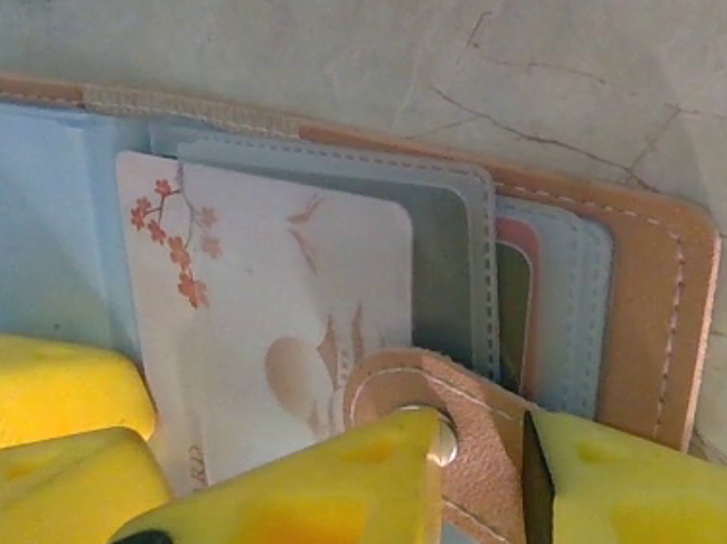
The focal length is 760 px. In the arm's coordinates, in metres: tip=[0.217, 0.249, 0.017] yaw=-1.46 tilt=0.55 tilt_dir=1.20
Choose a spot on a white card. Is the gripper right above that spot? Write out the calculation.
White card: pixel (284, 276)
Spot straight below the gripper: (489, 448)
Gap right in the picture ≈ -0.030 m
Gap up in the picture ≈ 0.017 m
Picture right, in the arm's axes = (cos(yaw), sin(yaw)) = (cos(-1.46), sin(-1.46)) = (0.111, -0.994)
Picture up, in the arm's axes = (-sin(yaw), cos(yaw)) = (0.994, 0.111)
Move = gap right × picture right + gap up × picture up = -0.030 × (0.111, -0.994) + 0.017 × (0.994, 0.111) = (0.014, 0.032) m
New position = tip + move = (0.217, 0.249) + (0.014, 0.032) = (0.231, 0.281) m
Distance to move = √(0.014² + 0.032²) = 0.035 m
Lined up (within 0.02 m)? 0.035 ≥ 0.02, so no
